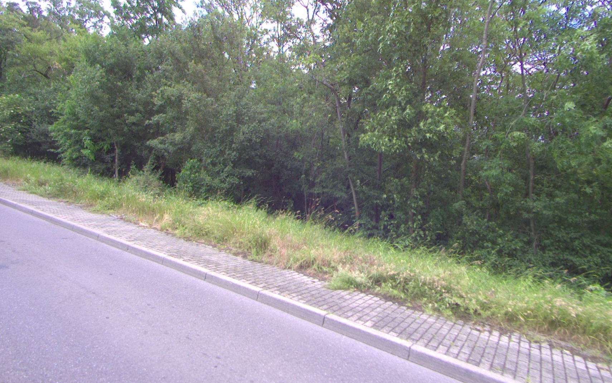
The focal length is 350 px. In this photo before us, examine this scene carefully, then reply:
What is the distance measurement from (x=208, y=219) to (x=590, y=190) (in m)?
8.41

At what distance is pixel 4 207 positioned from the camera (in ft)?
30.0

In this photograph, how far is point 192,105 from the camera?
44.4 feet

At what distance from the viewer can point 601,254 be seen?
26.3ft

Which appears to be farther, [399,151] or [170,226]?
[399,151]

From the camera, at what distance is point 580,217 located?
313 inches

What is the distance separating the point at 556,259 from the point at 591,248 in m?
0.79

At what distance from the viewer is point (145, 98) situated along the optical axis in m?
17.1

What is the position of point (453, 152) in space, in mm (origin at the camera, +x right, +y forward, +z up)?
(3832, 8973, 981)

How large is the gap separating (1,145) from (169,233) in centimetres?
2163

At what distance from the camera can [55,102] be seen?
68.7 ft

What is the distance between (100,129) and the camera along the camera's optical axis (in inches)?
713

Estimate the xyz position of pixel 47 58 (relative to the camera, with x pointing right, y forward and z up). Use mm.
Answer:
(-17354, 24624, 8564)

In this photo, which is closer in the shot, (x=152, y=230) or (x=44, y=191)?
(x=152, y=230)

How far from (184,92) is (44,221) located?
25.4ft

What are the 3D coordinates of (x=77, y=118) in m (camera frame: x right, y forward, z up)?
(-13.02, 20.81, 4.04)

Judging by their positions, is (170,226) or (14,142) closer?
(170,226)

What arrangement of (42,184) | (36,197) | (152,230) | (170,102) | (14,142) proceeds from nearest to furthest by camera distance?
(152,230) < (36,197) < (42,184) < (170,102) < (14,142)

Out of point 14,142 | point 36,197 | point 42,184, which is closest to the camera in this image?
point 36,197

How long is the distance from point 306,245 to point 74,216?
5656 mm

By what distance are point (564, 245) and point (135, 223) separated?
1048cm

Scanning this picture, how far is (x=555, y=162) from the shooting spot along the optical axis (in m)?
8.72

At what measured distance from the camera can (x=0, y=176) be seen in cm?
1419
